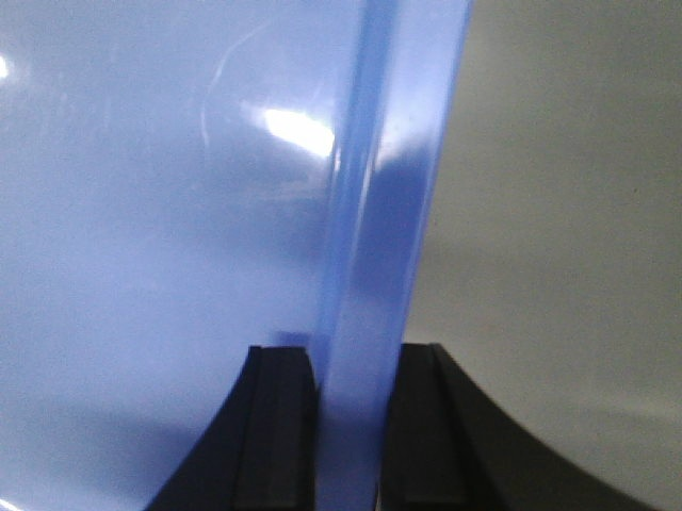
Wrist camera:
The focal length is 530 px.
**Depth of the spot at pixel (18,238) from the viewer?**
Approximately 15.8 centimeters.

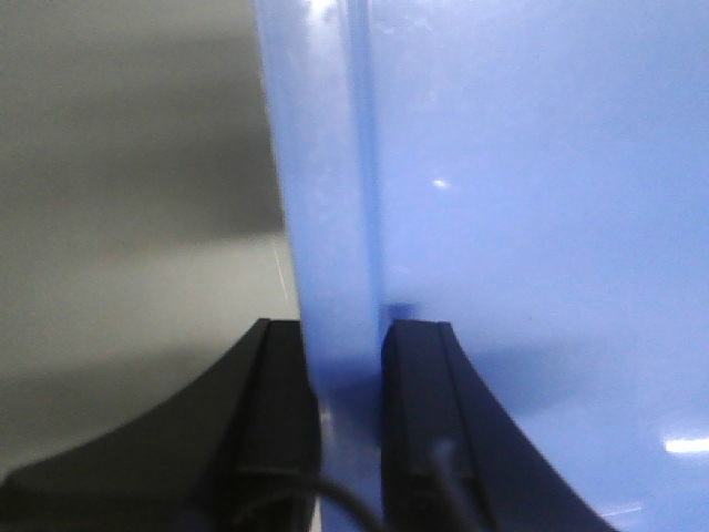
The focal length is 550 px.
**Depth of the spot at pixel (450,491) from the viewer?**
Approximately 6.8 centimeters.

